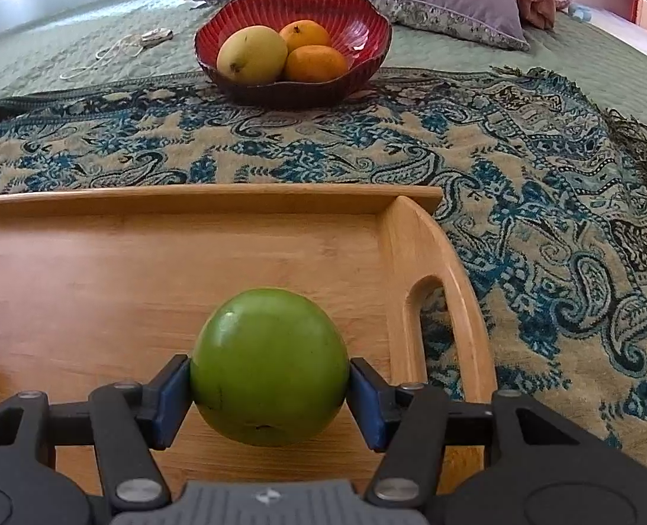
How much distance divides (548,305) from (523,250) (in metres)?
0.044

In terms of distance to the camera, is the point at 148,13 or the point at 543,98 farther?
the point at 148,13

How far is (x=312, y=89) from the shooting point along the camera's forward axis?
400 mm

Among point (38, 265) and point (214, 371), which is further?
point (38, 265)

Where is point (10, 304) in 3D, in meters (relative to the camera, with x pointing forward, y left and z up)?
(0.219, 0.188, -0.026)

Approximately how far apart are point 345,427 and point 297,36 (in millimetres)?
419

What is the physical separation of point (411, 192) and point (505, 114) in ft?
0.700

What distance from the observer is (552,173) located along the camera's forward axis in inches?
12.84

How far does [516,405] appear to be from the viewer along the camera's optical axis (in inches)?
3.30

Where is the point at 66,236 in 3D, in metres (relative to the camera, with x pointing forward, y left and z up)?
(0.263, 0.174, 0.018)

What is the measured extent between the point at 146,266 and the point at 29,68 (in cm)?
74.1

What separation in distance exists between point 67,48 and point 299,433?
3.027 ft

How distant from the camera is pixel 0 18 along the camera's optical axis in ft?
3.827

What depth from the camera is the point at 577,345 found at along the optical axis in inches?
8.14

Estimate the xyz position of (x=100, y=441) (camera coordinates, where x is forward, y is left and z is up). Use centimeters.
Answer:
(6.6, 3.8, -3.2)

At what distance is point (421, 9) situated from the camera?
0.660 meters

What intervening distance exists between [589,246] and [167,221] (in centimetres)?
28.0

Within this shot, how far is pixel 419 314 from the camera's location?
0.227m

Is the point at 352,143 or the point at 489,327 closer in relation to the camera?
the point at 489,327

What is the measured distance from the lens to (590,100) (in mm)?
434

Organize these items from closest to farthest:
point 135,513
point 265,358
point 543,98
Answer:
point 135,513 → point 265,358 → point 543,98

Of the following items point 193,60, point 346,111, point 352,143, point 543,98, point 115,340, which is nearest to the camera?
point 115,340

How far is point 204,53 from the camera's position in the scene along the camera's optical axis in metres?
0.438
